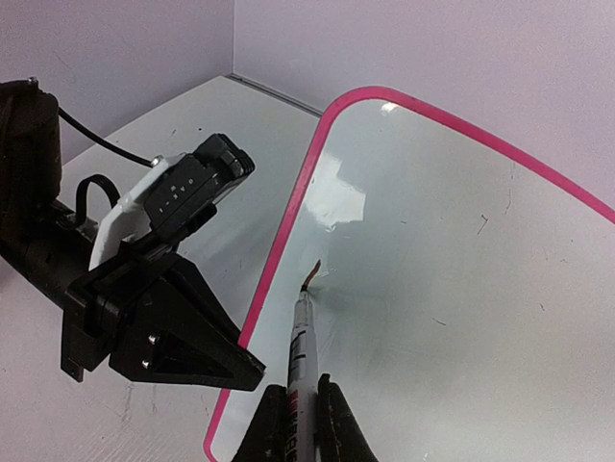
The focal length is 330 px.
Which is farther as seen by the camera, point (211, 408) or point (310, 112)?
point (310, 112)

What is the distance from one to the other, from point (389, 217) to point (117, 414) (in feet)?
0.96

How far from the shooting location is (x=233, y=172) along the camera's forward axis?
0.14 metres

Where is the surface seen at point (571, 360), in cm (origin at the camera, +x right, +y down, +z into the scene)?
(14.8, 7.0, 12.9)

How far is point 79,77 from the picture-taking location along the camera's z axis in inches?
15.54

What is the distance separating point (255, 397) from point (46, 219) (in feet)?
0.54

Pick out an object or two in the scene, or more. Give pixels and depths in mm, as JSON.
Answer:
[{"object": "marker", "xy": [301, 346], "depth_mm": 112}]

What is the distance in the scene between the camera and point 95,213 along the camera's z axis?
0.38 meters

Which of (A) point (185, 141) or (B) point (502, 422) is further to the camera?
(A) point (185, 141)

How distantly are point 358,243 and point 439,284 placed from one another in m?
0.04

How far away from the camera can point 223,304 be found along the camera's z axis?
33.1cm

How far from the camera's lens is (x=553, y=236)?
120 millimetres

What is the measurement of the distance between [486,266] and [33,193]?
23.1cm

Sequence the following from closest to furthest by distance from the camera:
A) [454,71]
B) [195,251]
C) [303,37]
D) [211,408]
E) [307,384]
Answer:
[307,384]
[211,408]
[195,251]
[454,71]
[303,37]

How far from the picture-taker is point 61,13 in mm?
306

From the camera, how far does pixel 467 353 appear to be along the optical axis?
5.65 inches

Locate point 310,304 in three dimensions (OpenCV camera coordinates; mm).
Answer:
(5, 32, 145)

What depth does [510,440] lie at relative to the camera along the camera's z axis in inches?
5.82
